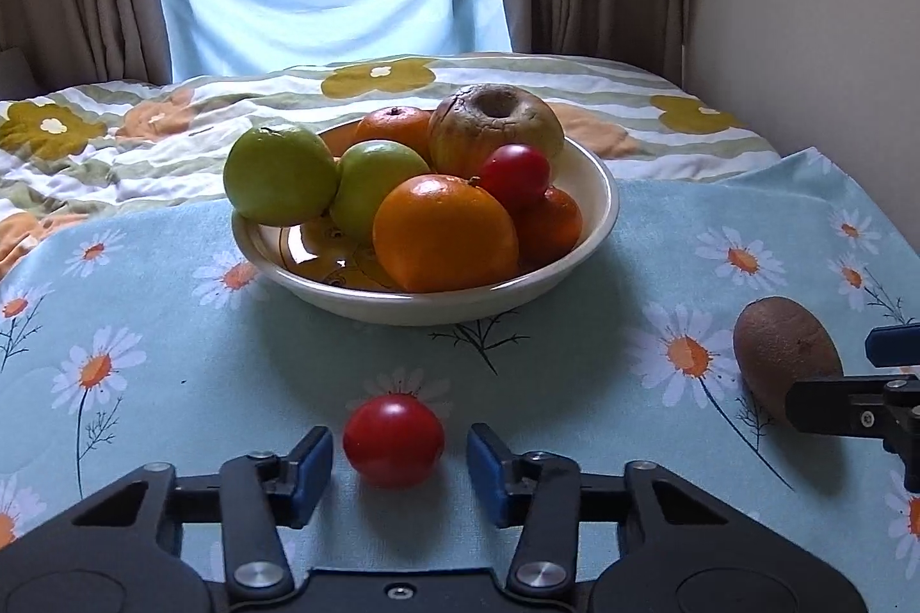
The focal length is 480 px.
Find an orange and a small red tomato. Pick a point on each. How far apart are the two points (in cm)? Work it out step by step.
Orange: at (441, 233), depth ≈ 17.4 cm
Small red tomato: at (392, 435), depth ≈ 13.8 cm
Offset in the image plane ≈ 6.9 cm
Depth offset = 17.4 - 13.8 = 3.6 cm
Total distance = √(offset in the image plane² + depth offset²) = √(6.9² + 3.6²) = 7.8 cm
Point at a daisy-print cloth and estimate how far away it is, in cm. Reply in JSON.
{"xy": [164, 351], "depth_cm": 21.5}
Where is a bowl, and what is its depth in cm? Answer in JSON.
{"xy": [310, 259], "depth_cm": 23.5}
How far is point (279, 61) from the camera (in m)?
1.359
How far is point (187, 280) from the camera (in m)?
0.253
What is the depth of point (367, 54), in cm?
134.8
